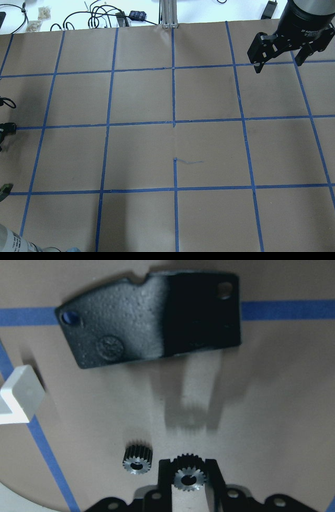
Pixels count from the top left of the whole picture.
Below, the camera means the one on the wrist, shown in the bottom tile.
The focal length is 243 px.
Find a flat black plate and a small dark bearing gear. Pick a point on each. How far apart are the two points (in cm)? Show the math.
Flat black plate: at (157, 318), depth ≈ 11.8 cm
Small dark bearing gear: at (188, 478), depth ≈ 14.9 cm
Gap in the image plane ≈ 9.1 cm
Depth gap = 14.9 - 11.8 = 3.1 cm
Straight-line distance = √(gap in the image plane² + depth gap²) = √(9.1² + 3.1²) = 9.6 cm
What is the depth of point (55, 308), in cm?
11.9
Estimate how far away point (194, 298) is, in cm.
11.2
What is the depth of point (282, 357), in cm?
13.8
